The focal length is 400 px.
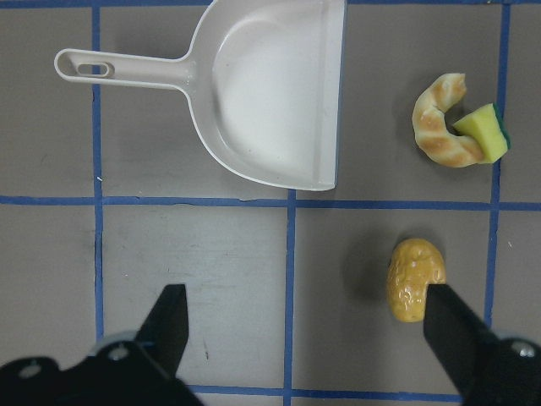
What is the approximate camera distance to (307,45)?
1.504ft

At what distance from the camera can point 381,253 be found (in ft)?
1.549

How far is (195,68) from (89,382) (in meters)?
0.395

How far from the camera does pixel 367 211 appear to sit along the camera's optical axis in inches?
18.51

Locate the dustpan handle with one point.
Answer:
(93, 67)

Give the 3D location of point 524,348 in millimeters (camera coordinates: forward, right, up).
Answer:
(98, 62, -37)

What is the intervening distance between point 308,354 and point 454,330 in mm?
392

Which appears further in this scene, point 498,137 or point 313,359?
point 313,359

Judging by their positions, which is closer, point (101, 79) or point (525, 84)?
point (101, 79)

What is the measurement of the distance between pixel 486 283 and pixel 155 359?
46.4 cm

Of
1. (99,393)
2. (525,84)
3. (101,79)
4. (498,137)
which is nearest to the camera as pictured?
(99,393)

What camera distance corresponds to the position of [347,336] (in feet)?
1.572

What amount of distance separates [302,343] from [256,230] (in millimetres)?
149

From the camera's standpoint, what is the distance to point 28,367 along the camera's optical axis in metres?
0.092

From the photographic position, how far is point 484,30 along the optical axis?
45.2cm

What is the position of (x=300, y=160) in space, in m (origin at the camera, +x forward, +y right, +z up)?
(0.466, 0.028, 0.048)

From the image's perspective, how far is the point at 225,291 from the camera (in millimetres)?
484

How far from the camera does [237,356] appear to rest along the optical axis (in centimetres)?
48.7
